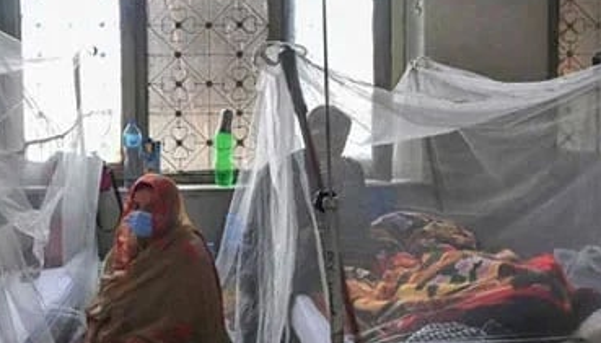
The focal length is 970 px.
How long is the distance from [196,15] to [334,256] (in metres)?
2.28

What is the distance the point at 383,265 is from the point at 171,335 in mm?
682

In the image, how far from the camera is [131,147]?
13.1 feet

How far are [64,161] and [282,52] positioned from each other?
127 cm

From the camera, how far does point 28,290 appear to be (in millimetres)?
2603

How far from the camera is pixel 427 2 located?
4.02 m

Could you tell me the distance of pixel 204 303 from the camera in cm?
288

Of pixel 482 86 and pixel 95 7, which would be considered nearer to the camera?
pixel 482 86

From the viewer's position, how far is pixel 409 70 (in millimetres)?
3728

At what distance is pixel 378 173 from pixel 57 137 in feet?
4.03

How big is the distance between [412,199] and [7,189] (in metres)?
1.14

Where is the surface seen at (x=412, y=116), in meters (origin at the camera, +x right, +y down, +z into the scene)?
(0.29, -0.14, 2.50)

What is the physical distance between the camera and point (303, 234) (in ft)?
8.37

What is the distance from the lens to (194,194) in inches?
155

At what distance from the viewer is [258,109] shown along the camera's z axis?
310cm

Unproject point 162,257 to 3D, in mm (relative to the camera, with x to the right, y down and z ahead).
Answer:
(-420, 262, 2946)

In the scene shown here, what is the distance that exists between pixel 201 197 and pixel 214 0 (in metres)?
0.85

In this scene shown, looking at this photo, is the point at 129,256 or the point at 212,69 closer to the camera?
the point at 129,256

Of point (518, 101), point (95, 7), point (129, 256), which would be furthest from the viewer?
point (95, 7)

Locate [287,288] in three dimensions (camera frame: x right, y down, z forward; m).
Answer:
(-0.03, 0.31, 2.59)

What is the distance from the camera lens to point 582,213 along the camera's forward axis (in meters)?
2.49

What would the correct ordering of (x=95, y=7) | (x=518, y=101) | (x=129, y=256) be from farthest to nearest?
(x=95, y=7) > (x=129, y=256) > (x=518, y=101)
